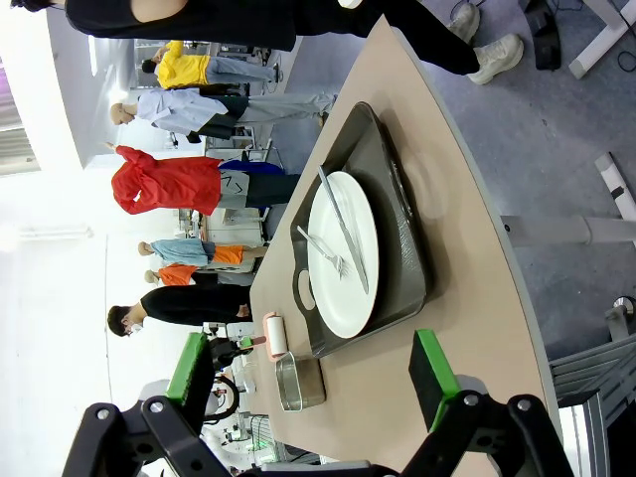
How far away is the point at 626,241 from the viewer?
2.589ft

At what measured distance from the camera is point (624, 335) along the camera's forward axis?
74.5cm

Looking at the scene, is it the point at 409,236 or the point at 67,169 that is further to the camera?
the point at 67,169

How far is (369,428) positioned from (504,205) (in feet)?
3.500

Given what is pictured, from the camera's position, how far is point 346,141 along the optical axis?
52.0 centimetres

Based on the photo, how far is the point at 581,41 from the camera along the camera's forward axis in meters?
0.814

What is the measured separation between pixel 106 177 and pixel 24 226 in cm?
135.2

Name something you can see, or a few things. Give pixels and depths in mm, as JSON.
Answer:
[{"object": "pan", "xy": [300, 384], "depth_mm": 676}, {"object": "tray", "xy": [407, 269], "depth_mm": 419}, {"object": "plate", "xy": [338, 309], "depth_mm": 582}, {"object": "table", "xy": [477, 288], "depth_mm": 321}]

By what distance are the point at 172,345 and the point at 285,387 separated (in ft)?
12.574

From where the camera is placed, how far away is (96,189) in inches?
158.73

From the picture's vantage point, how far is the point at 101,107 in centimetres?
401.7

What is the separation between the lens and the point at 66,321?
140.06 inches

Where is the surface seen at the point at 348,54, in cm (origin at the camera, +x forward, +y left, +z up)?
(234.4, -21.1, 137.5)

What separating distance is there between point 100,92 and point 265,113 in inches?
126.63

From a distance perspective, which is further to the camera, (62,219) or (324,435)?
(62,219)

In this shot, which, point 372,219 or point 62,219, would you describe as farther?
point 62,219

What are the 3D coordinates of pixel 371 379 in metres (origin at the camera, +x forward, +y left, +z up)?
(0.521, -0.079, -0.203)

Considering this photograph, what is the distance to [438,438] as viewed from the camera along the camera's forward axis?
0.264 feet
